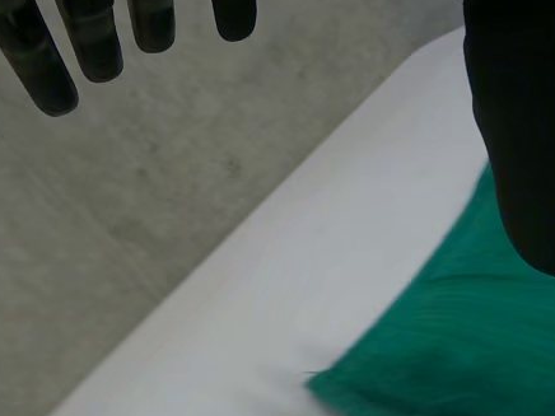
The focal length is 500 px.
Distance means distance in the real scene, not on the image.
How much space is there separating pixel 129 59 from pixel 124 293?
322 millimetres

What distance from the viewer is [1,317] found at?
585 mm

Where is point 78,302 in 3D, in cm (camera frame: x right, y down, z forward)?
(-25.9, 12.2, 63.0)

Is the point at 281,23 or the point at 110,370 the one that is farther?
the point at 281,23

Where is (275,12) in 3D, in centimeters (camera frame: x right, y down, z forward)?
(-0.4, -31.3, 80.8)

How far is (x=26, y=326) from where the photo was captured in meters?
0.598

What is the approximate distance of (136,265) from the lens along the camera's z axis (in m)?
0.671

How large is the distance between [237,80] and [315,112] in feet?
0.472

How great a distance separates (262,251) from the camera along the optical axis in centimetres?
59.2

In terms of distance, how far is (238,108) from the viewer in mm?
763

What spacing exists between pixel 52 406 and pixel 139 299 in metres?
0.170

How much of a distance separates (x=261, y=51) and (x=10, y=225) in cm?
44.8

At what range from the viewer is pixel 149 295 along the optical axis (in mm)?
676

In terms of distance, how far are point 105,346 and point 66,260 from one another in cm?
12.5

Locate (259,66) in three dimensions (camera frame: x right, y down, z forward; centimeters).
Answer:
(-3.0, -22.0, 78.6)

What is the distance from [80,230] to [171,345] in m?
0.210

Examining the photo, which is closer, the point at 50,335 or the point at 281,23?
the point at 50,335

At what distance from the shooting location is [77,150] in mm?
644

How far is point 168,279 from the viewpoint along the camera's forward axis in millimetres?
691

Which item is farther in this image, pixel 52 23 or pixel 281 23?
pixel 281 23

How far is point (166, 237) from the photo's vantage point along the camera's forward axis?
694 mm
